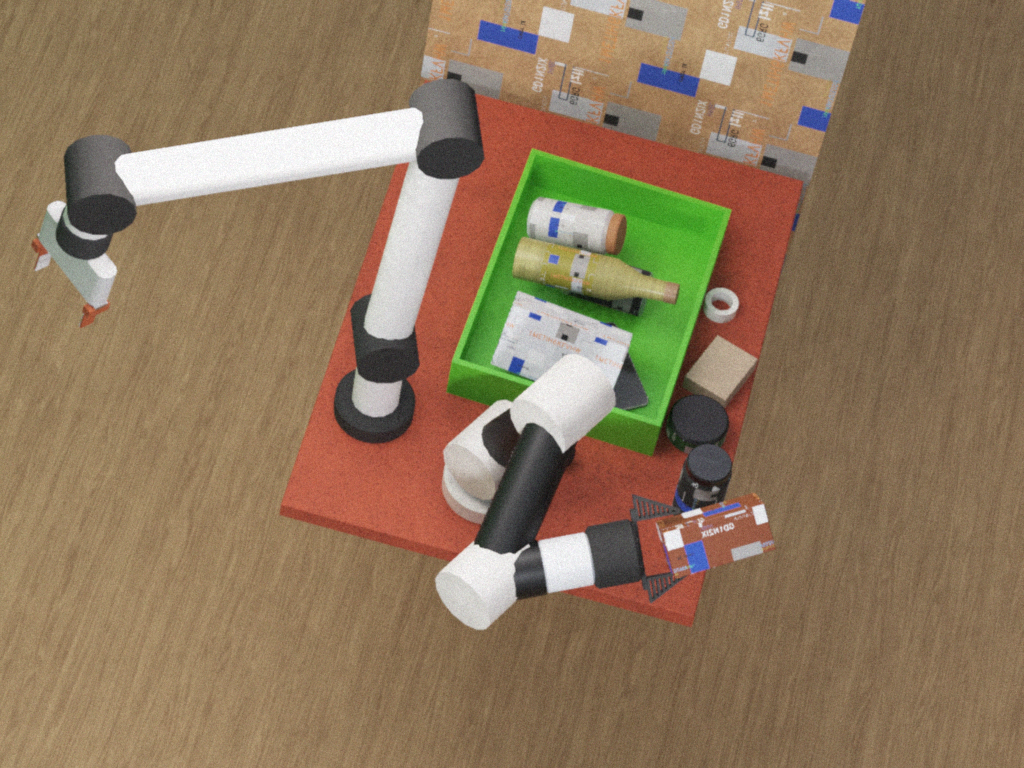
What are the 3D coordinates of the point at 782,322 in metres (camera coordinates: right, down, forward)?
(0.473, -0.108, 6.203)

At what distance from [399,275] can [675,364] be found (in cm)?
50.6

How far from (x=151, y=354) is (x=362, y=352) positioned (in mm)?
1359

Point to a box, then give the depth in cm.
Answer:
(715, 535), 454.0 cm

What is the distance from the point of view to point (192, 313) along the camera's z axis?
606.3 centimetres

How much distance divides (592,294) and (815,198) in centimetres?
149.8

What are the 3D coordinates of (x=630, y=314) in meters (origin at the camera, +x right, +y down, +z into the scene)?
(0.169, -0.099, 5.043)

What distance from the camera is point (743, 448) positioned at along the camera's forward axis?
237.84 inches

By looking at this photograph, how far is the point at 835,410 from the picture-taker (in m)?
6.109

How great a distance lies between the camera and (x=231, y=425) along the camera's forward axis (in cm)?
594.3

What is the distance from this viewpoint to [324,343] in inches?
238.60

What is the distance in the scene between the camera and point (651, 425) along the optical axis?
485.5cm

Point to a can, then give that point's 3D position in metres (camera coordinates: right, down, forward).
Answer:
[696,423], at (0.256, 0.055, 4.911)

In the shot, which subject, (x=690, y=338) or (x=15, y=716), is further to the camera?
(x=15, y=716)

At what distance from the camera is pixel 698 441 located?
16.059ft

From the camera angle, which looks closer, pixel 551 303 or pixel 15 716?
pixel 551 303

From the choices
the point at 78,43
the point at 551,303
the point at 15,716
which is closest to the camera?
the point at 551,303

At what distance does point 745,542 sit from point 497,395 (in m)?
0.515

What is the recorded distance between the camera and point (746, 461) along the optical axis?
6.027m
